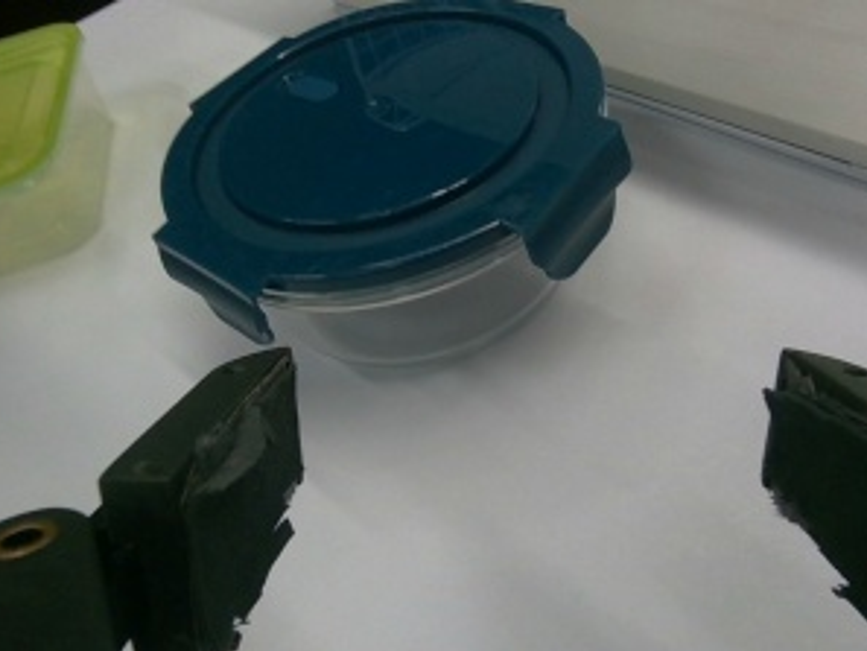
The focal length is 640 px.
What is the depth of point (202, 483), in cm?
6.8
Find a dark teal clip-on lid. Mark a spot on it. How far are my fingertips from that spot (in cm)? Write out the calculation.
Where the fingertips would meet: at (527, 386), depth ≈ 11.2 cm
Dark teal clip-on lid: at (407, 138), depth ≈ 19.3 cm
Ahead = object depth - fingertip depth = 19.3 - 11.2 = 8.1 cm
Right of the fingertips ≈ -3.0 cm
Down from the fingertips ≈ -7.1 cm
Straight-line distance = sqrt(ahead^2 + right^2 + down^2) = sqrt(8.1^2 + (-3.0)^2 + (-7.1)^2) = 11.2 cm
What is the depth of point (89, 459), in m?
0.231
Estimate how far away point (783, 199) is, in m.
0.245
